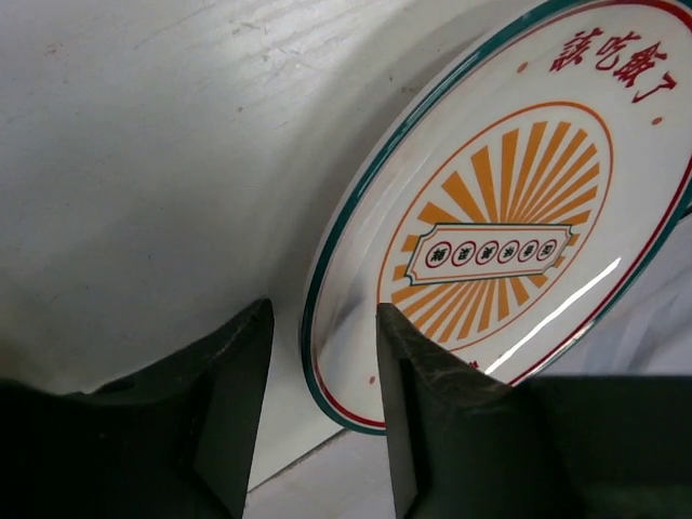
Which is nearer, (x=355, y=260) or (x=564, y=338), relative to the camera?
(x=355, y=260)

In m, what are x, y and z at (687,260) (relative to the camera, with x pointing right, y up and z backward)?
(0.264, 0.003, -0.317)

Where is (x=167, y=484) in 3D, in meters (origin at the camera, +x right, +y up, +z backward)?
(-0.027, -0.035, -0.067)

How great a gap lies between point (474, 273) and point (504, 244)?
1.7 centimetres

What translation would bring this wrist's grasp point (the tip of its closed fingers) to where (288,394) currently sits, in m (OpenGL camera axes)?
(-0.016, -0.040, -0.036)

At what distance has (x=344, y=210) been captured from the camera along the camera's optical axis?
0.402 ft

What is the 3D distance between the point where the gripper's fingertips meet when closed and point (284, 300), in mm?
14

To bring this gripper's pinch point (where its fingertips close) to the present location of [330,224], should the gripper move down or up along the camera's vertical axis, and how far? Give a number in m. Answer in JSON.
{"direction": "up", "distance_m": 0.028}

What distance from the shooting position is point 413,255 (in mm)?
158

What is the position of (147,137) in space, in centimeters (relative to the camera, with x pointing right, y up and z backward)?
(-4.5, 3.0, -10.0)

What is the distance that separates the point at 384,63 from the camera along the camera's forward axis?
115 mm

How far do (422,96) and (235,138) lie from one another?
0.049 metres

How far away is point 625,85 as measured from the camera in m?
0.150

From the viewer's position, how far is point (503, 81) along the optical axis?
0.412 feet

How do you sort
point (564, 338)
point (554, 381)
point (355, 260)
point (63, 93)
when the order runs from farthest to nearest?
point (564, 338) > point (355, 260) > point (63, 93) > point (554, 381)

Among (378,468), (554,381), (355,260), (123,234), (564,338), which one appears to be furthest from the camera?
(378,468)

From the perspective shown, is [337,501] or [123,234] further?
[337,501]

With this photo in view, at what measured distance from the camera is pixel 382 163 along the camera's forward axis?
11.7 cm

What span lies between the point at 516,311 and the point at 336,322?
0.375ft

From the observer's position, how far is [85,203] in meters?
0.102

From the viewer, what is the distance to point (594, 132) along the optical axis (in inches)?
6.36

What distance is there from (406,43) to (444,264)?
8.5 centimetres

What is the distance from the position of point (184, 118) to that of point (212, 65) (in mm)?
14

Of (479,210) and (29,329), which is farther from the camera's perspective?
(479,210)

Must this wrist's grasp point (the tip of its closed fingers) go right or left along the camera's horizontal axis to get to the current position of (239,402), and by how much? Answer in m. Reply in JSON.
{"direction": "left", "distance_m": 0.019}

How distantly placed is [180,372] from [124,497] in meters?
0.029

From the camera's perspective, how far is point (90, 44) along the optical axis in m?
0.085
